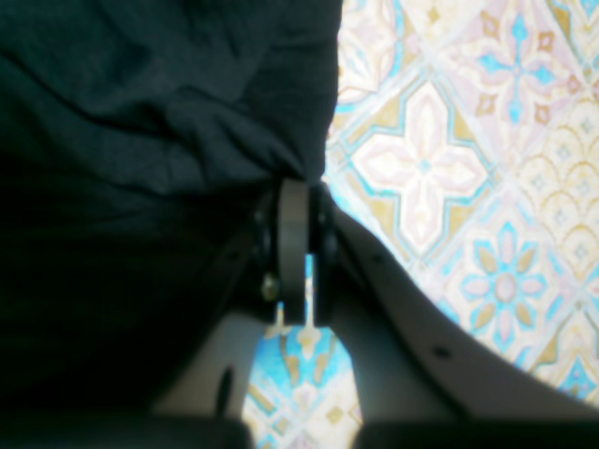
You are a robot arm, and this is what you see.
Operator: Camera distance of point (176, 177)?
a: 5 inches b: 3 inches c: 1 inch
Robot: a
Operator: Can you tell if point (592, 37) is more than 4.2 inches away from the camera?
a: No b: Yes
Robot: b
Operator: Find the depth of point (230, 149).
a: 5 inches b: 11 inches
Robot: a
